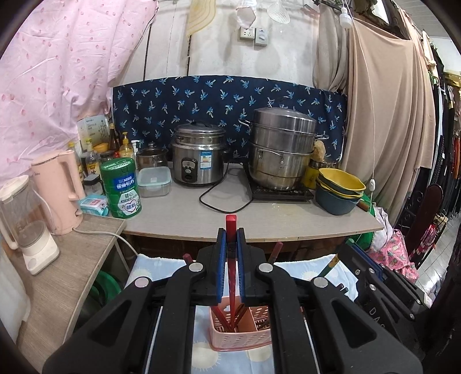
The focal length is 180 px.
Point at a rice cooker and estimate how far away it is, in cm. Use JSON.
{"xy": [199, 155], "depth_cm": 71.3}
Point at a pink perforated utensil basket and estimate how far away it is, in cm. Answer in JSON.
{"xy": [241, 337], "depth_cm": 18.3}
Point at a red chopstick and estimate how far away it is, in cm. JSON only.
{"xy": [230, 227], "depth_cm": 12.1}
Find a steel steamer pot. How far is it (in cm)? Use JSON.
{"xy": [280, 150], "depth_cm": 63.8}
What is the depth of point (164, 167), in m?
0.798
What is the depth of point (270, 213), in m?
0.652
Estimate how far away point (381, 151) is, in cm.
85.7
